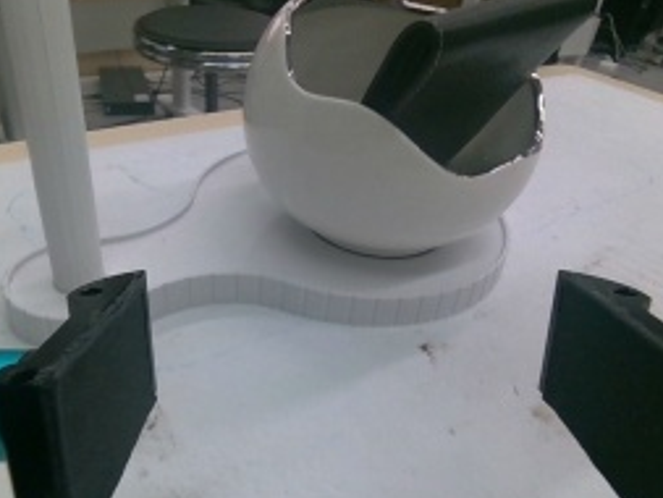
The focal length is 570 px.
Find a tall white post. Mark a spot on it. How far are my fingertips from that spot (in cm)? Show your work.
Where the fingertips would meet: at (347, 339), depth ≈ 11.4 cm
Tall white post: at (43, 87), depth ≈ 18.2 cm
Forward = object depth - fingertip depth = 18.2 - 11.4 = 6.8 cm
Right of the fingertips ≈ -9.2 cm
Down from the fingertips ≈ -7.6 cm
Total distance = √(forward² + right² + down²) = √(6.8² + (-9.2)² + (-7.6)²) = 13.7 cm
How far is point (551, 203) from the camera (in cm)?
36.2
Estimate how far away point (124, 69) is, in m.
2.201
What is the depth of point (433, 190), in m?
0.217
